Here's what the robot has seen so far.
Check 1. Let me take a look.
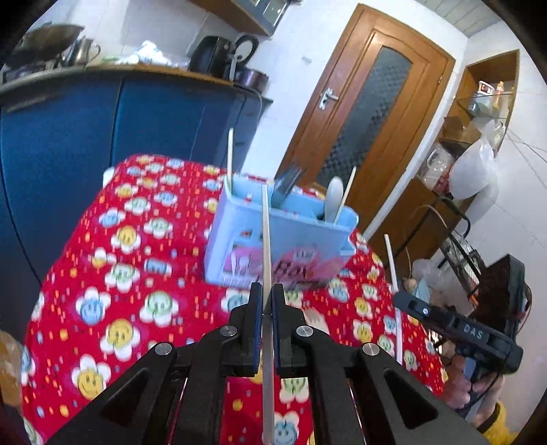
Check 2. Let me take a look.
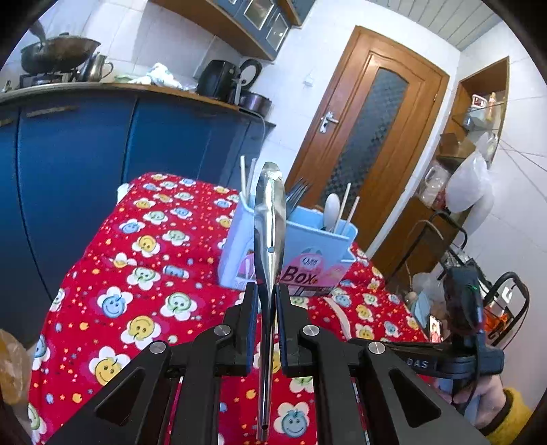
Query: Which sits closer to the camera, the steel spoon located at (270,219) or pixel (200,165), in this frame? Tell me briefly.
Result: The steel spoon located at (270,219), by the look of it.
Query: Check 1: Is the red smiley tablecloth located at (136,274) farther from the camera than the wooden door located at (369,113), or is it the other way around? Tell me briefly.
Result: The wooden door.
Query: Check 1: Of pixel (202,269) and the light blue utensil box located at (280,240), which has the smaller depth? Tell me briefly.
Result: That would be the light blue utensil box located at (280,240).
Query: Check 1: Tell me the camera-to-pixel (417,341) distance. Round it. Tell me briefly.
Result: About 11 inches from the camera.
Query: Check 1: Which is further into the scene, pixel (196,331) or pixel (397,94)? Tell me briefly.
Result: Probably pixel (397,94).
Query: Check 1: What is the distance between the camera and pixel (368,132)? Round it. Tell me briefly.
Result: 50 inches or so.
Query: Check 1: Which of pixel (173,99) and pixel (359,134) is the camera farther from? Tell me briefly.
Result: It's pixel (359,134).
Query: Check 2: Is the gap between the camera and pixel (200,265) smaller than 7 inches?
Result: Nope.
